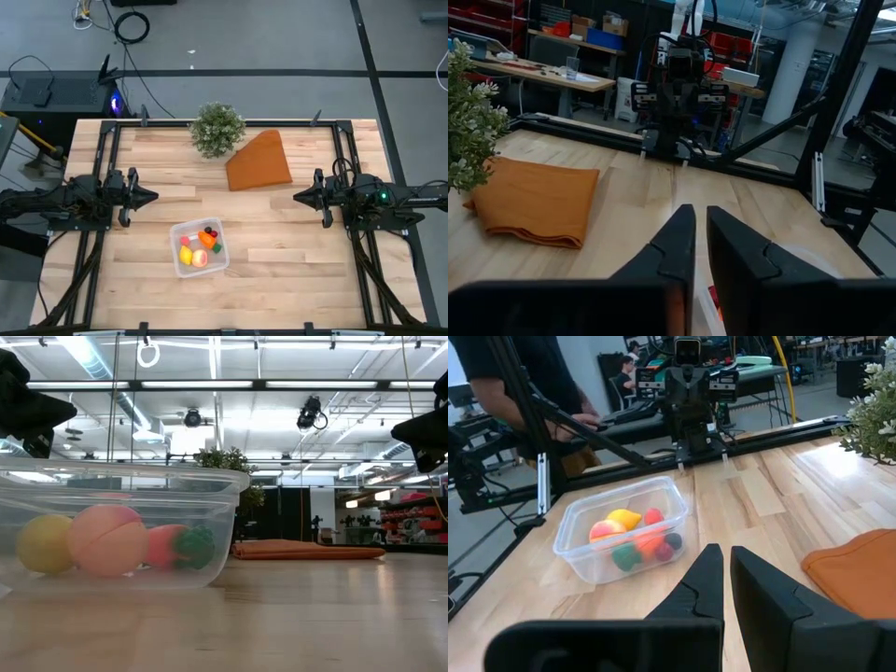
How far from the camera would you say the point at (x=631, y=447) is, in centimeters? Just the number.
109.3
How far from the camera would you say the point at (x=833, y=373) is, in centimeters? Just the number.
520.3
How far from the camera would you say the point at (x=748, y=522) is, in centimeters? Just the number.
44.7
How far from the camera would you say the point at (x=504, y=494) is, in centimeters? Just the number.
83.3
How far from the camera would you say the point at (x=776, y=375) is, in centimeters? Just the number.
96.5
